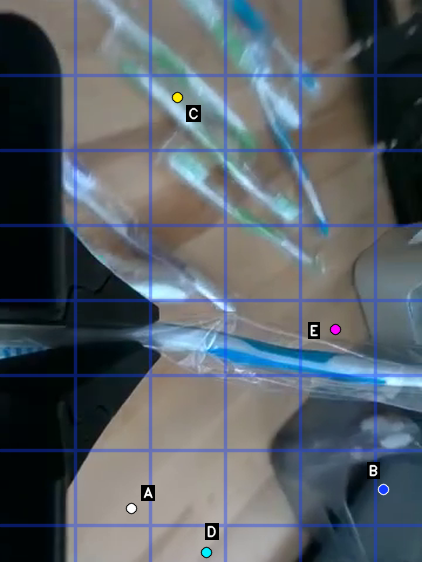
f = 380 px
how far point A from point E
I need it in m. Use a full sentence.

The direct distance between point A and point E works out to 0.260m.

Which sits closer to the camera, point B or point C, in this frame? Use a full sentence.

Of the two, point B and point C, the one nearest the camera is point C.

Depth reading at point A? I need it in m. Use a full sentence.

From the lens, point A is about 0.250m away.

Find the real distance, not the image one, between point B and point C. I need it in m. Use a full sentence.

A straight line from point B to point C would be 0.429m long.

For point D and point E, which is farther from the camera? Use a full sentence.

Ranking point D and point E by depth, the farther comes out as point E.

